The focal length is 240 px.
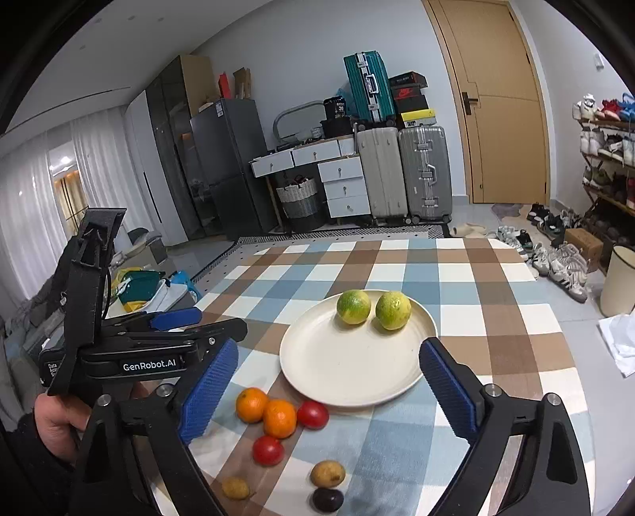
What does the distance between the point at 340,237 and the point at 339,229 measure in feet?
0.613

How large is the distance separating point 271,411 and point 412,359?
0.181m

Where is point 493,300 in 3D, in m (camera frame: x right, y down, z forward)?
(0.270, 0.043, 0.333)

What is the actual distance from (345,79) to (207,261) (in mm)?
2373

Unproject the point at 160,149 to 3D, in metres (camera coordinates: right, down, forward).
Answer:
(-2.330, -1.737, 2.436)

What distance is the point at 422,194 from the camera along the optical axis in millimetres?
1892

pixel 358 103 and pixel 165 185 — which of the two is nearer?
pixel 358 103

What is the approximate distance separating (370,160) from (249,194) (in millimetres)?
1250

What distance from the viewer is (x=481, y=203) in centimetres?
213.6

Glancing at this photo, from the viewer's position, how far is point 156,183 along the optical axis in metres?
2.751

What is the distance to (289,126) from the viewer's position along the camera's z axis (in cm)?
224.2

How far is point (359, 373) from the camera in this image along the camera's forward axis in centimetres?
28.6

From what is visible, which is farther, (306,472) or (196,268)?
(196,268)

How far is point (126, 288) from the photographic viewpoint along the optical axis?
0.748m

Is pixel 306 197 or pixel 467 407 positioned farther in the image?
pixel 306 197

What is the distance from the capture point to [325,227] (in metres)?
2.391

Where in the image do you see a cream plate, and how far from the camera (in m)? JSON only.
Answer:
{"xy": [341, 369], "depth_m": 0.297}

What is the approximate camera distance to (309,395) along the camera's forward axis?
0.807 feet
